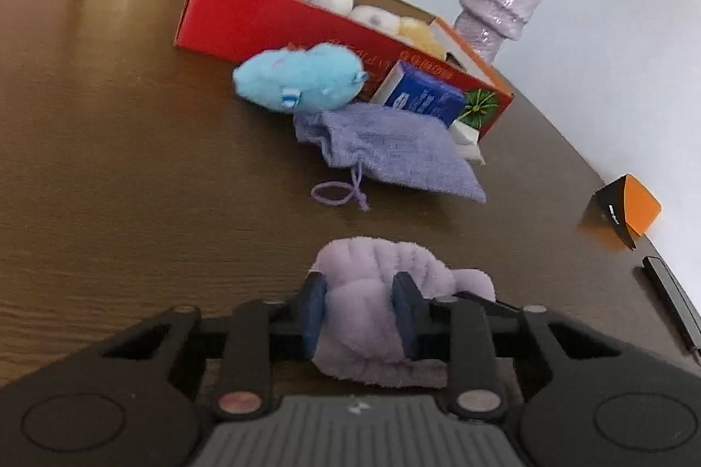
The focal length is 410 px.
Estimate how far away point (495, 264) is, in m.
0.281
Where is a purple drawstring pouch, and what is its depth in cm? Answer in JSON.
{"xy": [391, 150], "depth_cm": 27.1}
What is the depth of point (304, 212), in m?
0.225
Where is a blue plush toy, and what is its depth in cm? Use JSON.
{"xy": [298, 79], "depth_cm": 24.8}
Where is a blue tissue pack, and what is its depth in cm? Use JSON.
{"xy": [421, 93], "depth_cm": 33.8}
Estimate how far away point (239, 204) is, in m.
0.205
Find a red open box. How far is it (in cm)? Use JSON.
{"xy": [276, 27], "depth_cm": 29.5}
